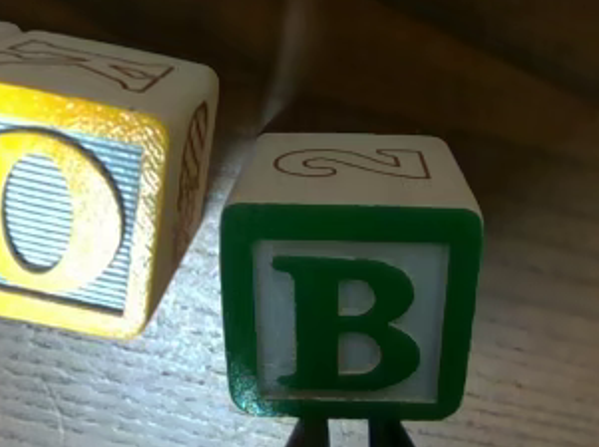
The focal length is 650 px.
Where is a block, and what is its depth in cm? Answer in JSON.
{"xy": [351, 217], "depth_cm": 7.2}
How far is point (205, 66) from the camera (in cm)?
9.3
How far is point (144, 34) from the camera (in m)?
0.10
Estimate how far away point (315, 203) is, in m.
0.07
